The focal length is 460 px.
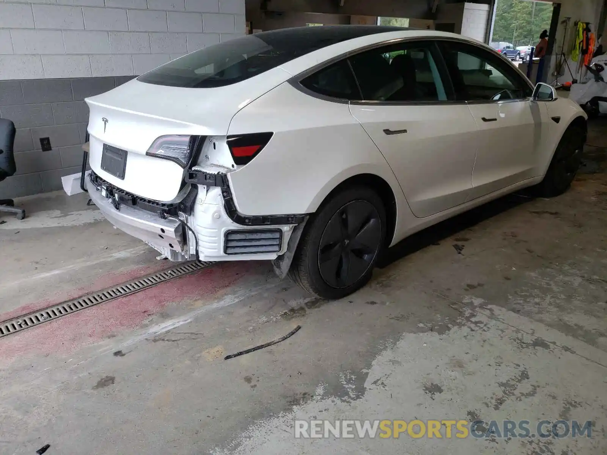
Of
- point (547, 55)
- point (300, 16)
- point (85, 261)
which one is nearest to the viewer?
point (85, 261)

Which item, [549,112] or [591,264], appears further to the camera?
[549,112]

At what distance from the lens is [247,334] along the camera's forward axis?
2410 mm

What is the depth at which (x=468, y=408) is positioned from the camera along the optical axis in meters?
1.94

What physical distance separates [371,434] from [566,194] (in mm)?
3896

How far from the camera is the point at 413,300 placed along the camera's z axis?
2742 mm

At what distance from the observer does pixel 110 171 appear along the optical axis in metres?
2.42

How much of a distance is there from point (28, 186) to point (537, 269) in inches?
183

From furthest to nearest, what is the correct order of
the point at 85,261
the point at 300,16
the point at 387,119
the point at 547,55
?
the point at 547,55 > the point at 300,16 > the point at 85,261 > the point at 387,119

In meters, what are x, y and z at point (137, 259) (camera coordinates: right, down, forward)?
(-1.16, 0.23, 3.21)

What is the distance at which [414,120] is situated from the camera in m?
2.64

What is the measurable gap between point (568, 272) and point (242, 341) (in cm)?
226

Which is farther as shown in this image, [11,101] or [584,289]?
[11,101]

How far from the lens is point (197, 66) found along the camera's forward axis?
267cm

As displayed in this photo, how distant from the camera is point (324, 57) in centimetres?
236

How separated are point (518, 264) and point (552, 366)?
1.14m

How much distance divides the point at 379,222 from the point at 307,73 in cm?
95

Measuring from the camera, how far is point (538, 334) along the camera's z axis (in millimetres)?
2430

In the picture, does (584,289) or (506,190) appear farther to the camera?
(506,190)

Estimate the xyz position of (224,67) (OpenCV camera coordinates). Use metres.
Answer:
(-0.43, -0.87, 2.50)

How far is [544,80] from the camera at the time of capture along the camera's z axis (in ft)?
47.8

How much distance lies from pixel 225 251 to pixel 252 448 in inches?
33.9

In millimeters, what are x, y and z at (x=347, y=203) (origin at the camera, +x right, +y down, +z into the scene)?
(238, -132, 2465)
